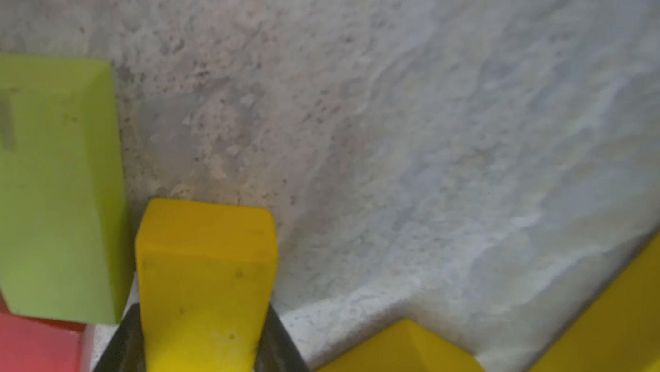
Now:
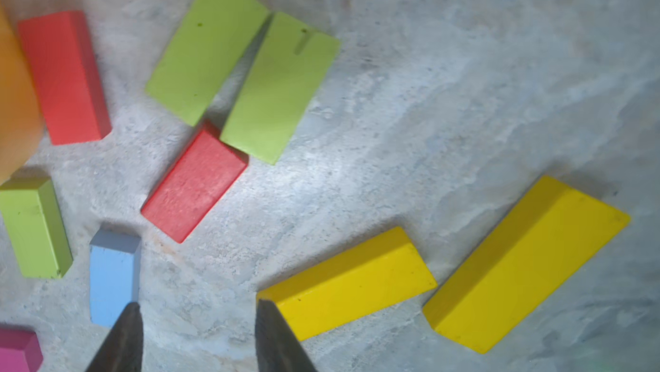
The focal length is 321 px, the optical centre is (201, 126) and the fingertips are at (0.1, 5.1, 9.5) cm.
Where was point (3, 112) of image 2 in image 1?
out of view
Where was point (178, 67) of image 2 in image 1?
out of view
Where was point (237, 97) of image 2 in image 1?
out of view
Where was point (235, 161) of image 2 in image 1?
[62, 333]
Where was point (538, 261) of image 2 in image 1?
out of view
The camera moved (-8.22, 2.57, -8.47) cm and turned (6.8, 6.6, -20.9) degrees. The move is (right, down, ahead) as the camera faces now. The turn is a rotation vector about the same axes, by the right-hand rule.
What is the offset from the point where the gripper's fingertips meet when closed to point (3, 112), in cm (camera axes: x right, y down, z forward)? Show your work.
In image 1: out of view, so can't triangulate
Depth ≈ 13.6 cm
Right of the camera = (x - centre x) · depth / focal length = (3 - 201) · 13.6 / 321 = -8.4 cm
Down from the camera = (y - centre y) · depth / focal length = (112 - 126) · 13.6 / 321 = -0.6 cm
From the fingertips = (right, down, depth) - fingertips = (-8.4, -0.6, 13.6) - (0.1, 5.1, 9.5) = (-8.5, -5.7, 4.1) cm
Is that point where the fingertips would close? no
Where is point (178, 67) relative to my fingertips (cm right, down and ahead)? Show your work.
In image 1: out of view, so can't triangulate
Depth ≈ 14.9 cm
Right of the camera = (x - centre x) · depth / focal length = (178 - 201) · 14.9 / 321 = -1.1 cm
Down from the camera = (y - centre y) · depth / focal length = (67 - 126) · 14.9 / 321 = -2.7 cm
From the fingertips = (right, down, depth) - fingertips = (-1.1, -2.7, 14.9) - (0.1, 5.1, 9.5) = (-1.2, -7.8, 5.4) cm
Is that point where the fingertips would close? no
